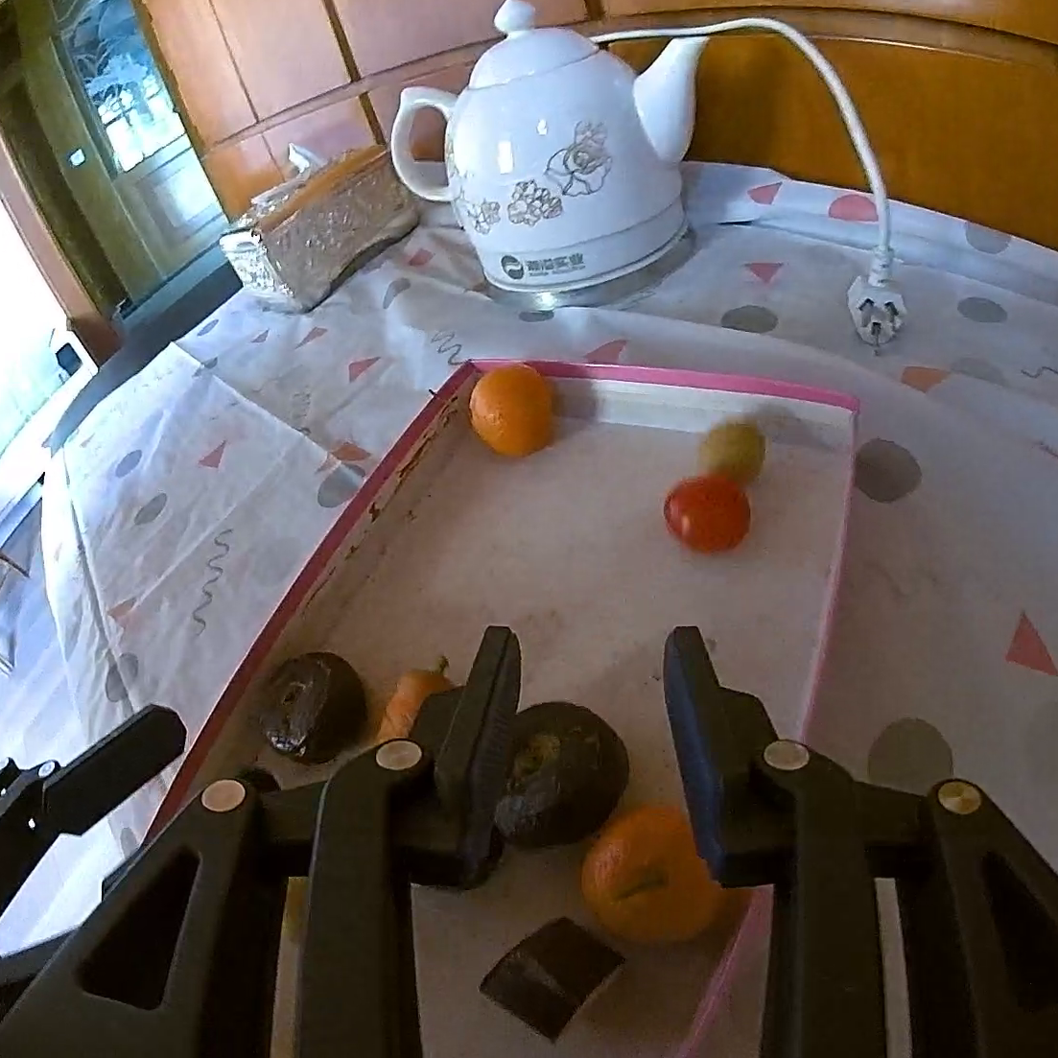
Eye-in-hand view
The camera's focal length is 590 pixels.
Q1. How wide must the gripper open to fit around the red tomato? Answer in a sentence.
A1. Measured across, the red tomato comes to 3.0 cm.

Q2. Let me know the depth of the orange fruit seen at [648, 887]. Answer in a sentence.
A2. The camera depth at the orange fruit seen at [648, 887] is 11.4 cm.

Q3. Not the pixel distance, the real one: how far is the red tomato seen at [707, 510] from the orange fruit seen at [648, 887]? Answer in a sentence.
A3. distance from the red tomato seen at [707, 510] to the orange fruit seen at [648, 887] is roughly 12.6 cm

